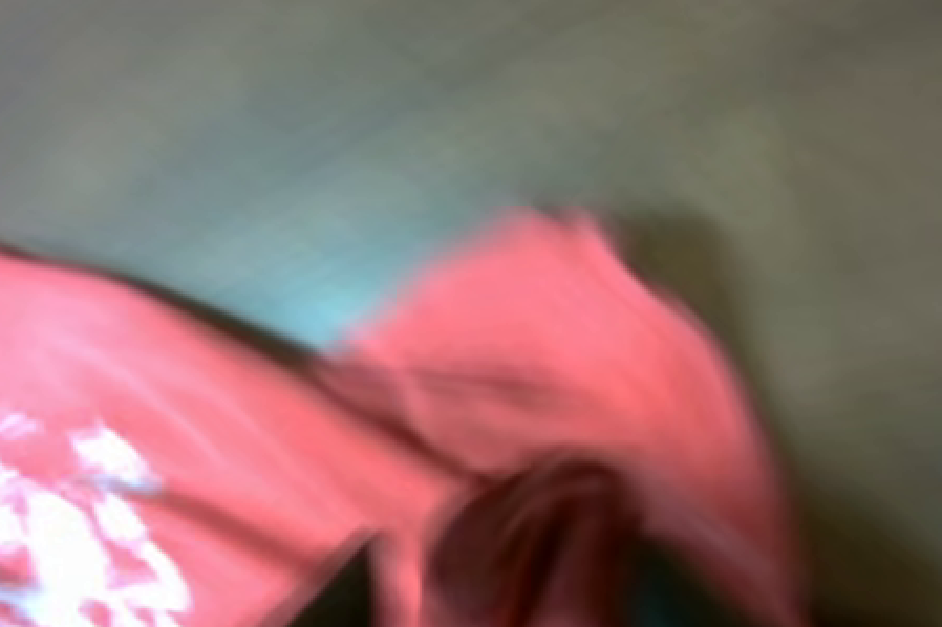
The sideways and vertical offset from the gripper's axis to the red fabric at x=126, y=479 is 19.5 centimetres to the left and 14.0 centimetres down.
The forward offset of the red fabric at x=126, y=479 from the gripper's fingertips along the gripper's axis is 19.3 centimetres.
